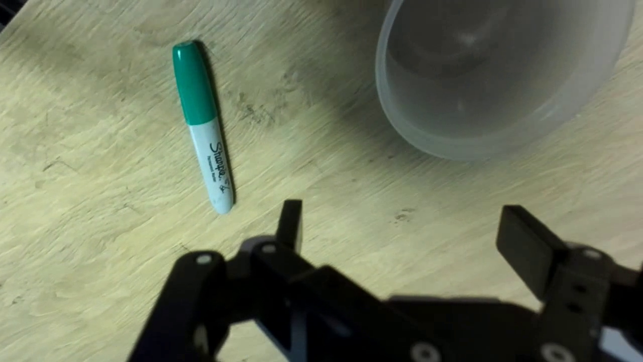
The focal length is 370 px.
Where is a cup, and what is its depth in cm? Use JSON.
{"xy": [482, 101], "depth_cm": 22.8}
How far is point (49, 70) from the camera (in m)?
0.239
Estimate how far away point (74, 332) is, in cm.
42.0
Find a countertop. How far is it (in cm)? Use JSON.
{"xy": [95, 271], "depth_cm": 36.0}
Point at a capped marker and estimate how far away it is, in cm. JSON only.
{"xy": [203, 128], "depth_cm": 25.7}
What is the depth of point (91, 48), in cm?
23.3
